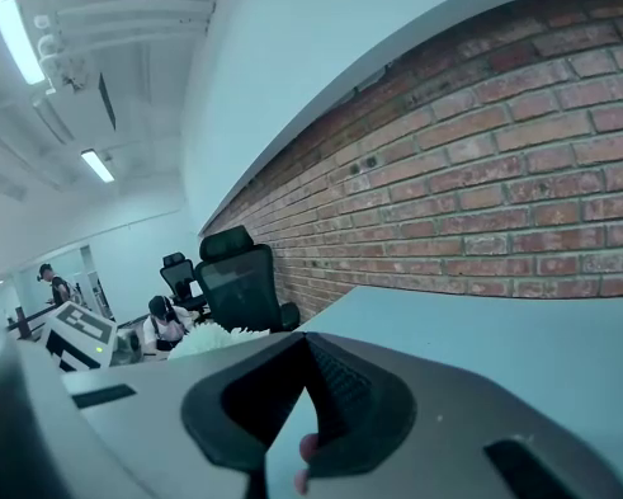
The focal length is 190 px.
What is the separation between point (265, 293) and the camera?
1132 mm

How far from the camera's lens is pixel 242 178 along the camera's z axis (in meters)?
1.077

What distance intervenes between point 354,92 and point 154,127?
3326 millimetres

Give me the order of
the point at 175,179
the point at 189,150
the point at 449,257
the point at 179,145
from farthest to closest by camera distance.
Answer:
the point at 175,179
the point at 179,145
the point at 189,150
the point at 449,257

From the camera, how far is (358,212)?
67.1 cm

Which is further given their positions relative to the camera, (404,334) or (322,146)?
(322,146)

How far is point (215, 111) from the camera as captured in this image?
3.578 feet

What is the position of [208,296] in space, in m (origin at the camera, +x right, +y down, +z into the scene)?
(-0.657, 0.306, 1.127)

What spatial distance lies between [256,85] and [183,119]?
8.295ft

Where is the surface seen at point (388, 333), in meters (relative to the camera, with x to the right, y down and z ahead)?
(0.195, 0.213, 0.448)

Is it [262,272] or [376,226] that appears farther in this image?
[262,272]

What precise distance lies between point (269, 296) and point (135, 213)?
407.8 cm

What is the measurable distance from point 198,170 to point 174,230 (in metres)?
2.271

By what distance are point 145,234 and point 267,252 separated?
12.529 ft

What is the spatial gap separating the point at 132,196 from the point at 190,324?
11.709 feet

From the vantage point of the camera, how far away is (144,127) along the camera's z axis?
6.553ft

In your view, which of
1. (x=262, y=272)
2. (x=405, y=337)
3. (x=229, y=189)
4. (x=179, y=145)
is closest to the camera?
(x=405, y=337)

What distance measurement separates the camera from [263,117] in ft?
2.252

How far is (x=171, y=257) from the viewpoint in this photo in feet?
8.200

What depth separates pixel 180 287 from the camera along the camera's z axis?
8.002 ft

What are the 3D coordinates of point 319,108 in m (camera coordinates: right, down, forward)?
(0.026, -0.464, 0.541)

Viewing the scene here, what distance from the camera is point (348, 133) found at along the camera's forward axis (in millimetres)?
581

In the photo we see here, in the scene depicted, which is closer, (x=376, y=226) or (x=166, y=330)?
(x=376, y=226)
